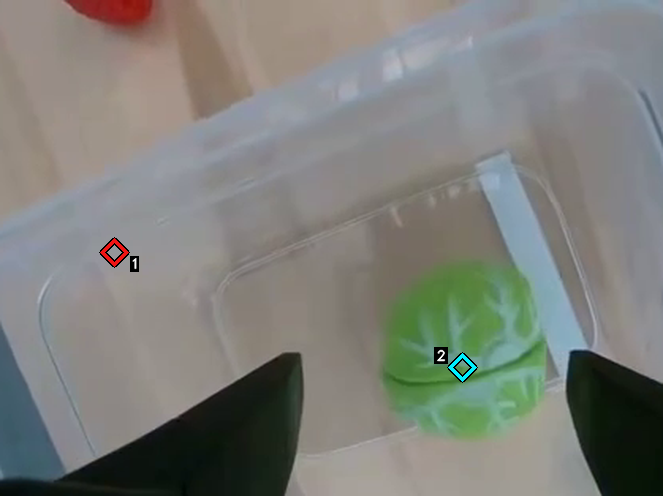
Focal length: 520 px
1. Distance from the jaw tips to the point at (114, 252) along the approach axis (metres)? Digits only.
0.08
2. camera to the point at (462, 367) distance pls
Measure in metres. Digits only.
0.14
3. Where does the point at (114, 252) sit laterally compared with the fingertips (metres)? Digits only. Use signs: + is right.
-0.11
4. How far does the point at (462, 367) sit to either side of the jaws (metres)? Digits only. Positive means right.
+0.01
